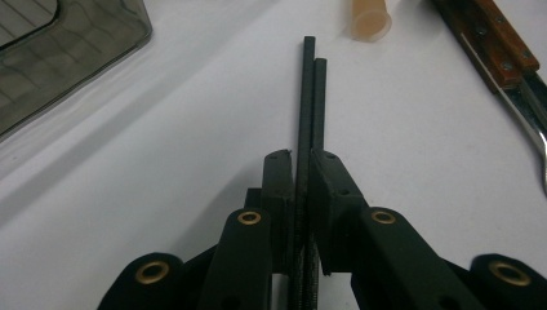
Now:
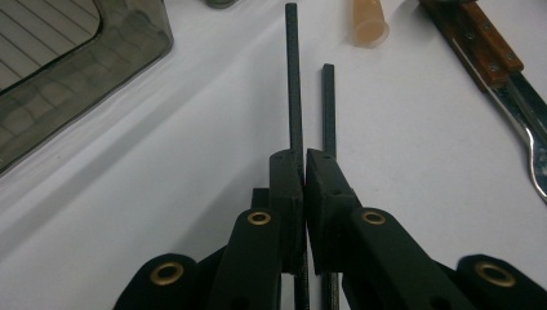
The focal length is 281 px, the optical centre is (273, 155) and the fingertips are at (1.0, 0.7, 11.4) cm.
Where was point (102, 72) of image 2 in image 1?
[69, 62]
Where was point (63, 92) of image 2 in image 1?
[23, 83]
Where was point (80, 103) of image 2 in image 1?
[41, 98]
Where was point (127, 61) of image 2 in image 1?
[98, 50]
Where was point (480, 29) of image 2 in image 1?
[492, 23]
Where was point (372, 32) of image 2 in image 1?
[372, 25]
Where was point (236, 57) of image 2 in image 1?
[222, 50]
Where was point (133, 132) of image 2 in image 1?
[103, 130]
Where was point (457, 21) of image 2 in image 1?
[467, 14]
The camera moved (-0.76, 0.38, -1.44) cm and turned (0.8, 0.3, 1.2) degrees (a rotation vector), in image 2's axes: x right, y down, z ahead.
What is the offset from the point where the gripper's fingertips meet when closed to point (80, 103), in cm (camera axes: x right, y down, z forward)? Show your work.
Match in image 1: (41, 98)
Lens distortion: small
Without the rotation = (41, 98) rotated by (-0.8, -0.3, -1.2) degrees = (38, 107)
Parallax in x = 38 - 80 = -42 px
Pixels from centre = 38 - 273 = -235 px
Depth = (focal length * move right - pixels from centre * move ahead) / parallax = (281 * (-0.76) - (-235) * (-1.44)) / (-42) = (-213.56 - 338.4) / (-42) = -551.96 / (-42) = 13.1 cm
Right of the camera = (x - centre x) * depth / focal length = (80 - 273) * 13.1 / 281 = -9.0 cm
Down from the camera = (y - centre y) * depth / focal length = (103 - 155) * 13.1 / 281 = -2.4 cm
From the fingertips = (right, down, depth) - fingertips = (-9.0, -2.4, 13.1) - (1.0, 0.7, 11.4) = (-10.0, -3.1, 1.7) cm
Between the fingers? no
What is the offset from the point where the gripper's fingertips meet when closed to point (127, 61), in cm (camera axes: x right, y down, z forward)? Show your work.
Match in image 1: (98, 50)
Lens distortion: small
Without the rotation = (98, 50) rotated by (-0.8, -0.3, -1.2) degrees = (95, 58)
Parallax in x = 95 - 127 = -32 px
Pixels from centre = 95 - 273 = -178 px
Depth = (focal length * move right - pixels from centre * move ahead) / parallax = (281 * (-0.76) - (-178) * (-1.44)) / (-32) = (-213.56 - 256.32) / (-32) = -469.88 / (-32) = 14.7 cm
Right of the camera = (x - centre x) * depth / focal length = (127 - 273) * 14.7 / 281 = -7.6 cm
Down from the camera = (y - centre y) * depth / focal length = (61 - 155) * 14.7 / 281 = -4.9 cm
From the fingertips = (right, down, depth) - fingertips = (-7.6, -4.9, 14.7) - (1.0, 0.7, 11.4) = (-8.6, -5.6, 3.3) cm
Between the fingers? no
